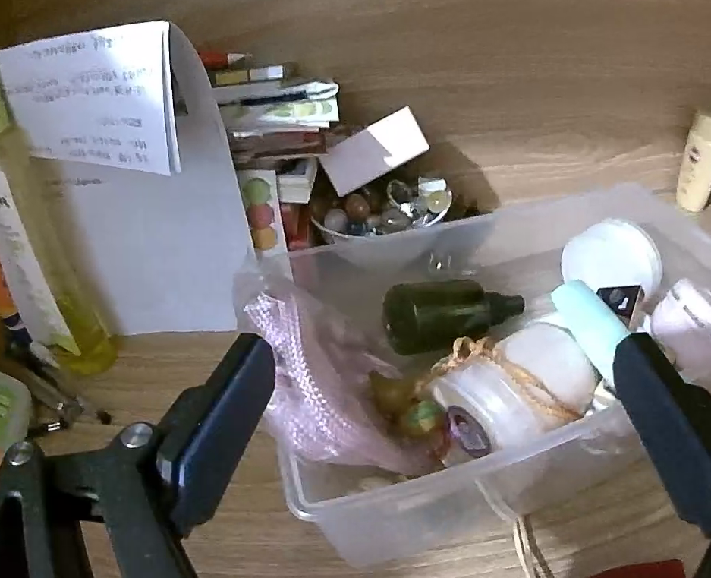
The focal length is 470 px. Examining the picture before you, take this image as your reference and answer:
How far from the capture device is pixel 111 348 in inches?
12.40

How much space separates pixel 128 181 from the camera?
0.261 metres

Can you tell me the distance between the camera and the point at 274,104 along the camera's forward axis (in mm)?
281

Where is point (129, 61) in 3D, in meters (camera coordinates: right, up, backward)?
(-0.107, 0.094, -0.174)

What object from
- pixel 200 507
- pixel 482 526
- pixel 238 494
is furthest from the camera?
pixel 238 494

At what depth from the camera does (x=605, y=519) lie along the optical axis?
19.0 cm

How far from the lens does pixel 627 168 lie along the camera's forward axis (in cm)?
39.8

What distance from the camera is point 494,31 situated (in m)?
0.320

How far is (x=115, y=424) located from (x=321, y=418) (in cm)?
18.3

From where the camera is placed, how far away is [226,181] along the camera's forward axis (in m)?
0.259

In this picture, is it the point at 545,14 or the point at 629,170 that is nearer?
the point at 545,14

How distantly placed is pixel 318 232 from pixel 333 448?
0.626 ft

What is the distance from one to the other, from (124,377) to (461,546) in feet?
0.795

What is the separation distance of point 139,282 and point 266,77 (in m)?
0.168

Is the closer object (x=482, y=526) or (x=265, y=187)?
(x=482, y=526)

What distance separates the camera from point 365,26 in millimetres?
319

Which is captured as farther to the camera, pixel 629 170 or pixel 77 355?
pixel 629 170

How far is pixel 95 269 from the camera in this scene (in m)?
0.299

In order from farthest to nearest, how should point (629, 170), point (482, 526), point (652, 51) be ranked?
1. point (629, 170)
2. point (652, 51)
3. point (482, 526)

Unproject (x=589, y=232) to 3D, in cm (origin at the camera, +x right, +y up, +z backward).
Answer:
(15.3, 3.5, -27.7)

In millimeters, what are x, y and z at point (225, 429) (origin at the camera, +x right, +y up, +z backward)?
(-28, -30, -93)

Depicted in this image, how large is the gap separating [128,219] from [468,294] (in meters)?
0.220

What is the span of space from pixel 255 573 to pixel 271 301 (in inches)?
5.44
